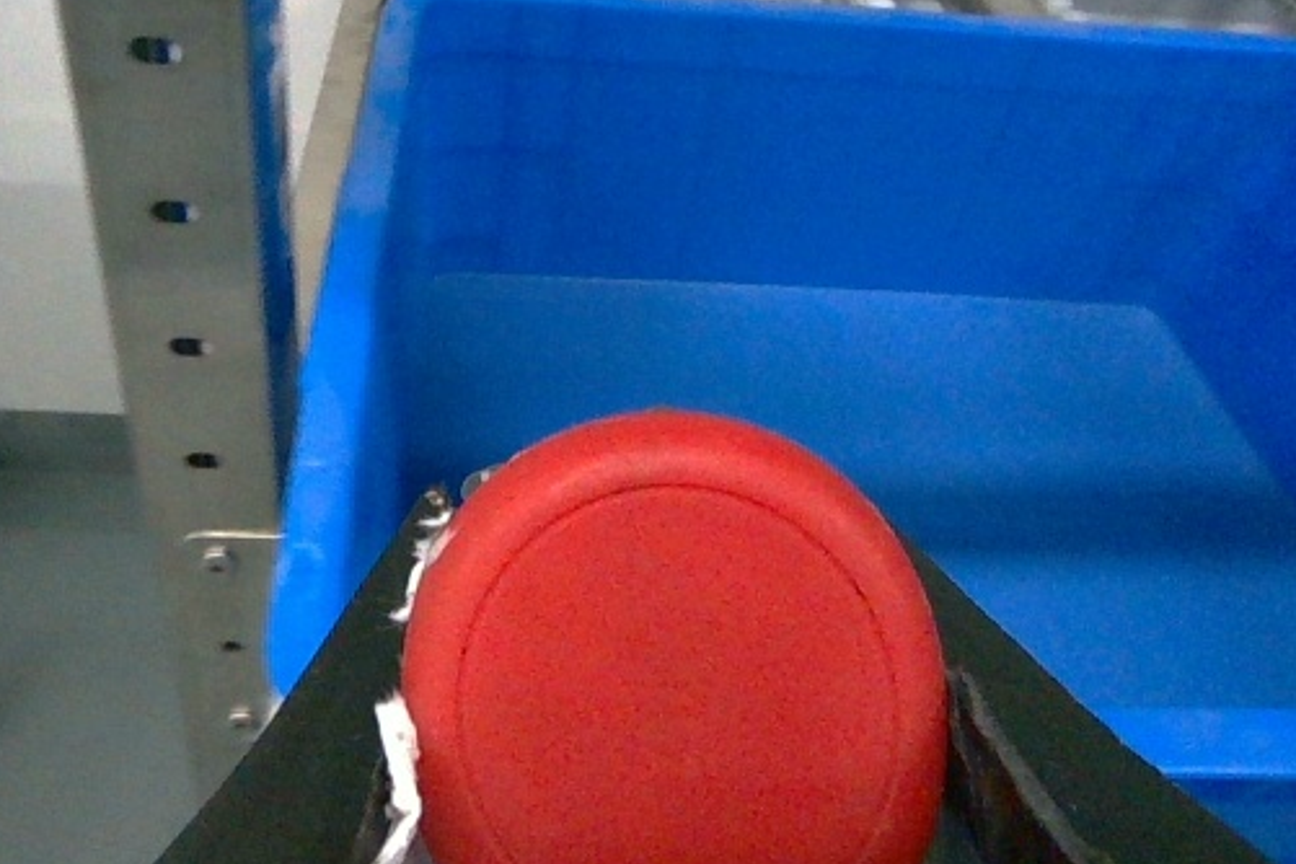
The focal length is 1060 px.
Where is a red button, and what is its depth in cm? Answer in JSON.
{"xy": [673, 660], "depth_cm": 6.6}
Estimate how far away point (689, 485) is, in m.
0.069
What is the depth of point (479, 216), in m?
0.496
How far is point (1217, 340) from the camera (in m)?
0.516
